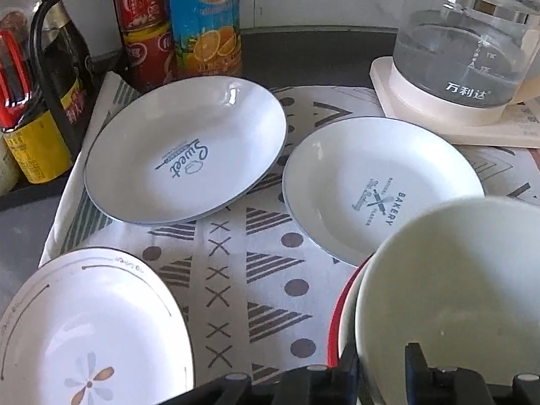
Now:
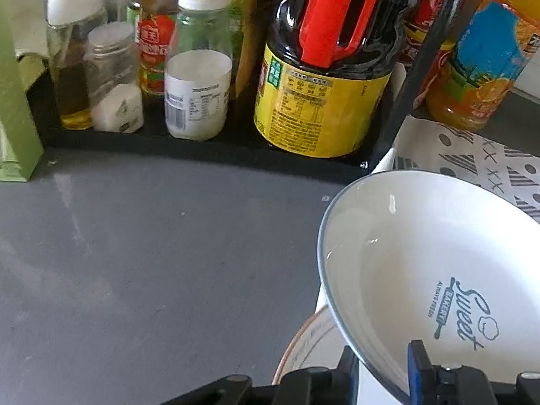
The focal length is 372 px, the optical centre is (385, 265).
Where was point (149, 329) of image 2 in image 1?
out of view
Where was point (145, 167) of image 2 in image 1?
out of view
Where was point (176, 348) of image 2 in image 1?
out of view
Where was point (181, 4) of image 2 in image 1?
out of view
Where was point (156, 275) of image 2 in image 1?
out of view
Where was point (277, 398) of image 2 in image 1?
on the gripper
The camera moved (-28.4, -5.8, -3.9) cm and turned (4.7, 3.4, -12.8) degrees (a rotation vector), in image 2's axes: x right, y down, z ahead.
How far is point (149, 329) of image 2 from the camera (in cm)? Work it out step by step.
Match in image 1: out of view, so can't triangulate
Estimated depth ≈ 20.3 cm
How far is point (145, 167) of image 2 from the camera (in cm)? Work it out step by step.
Match in image 1: out of view, so can't triangulate
Estimated depth ≈ 25.8 cm
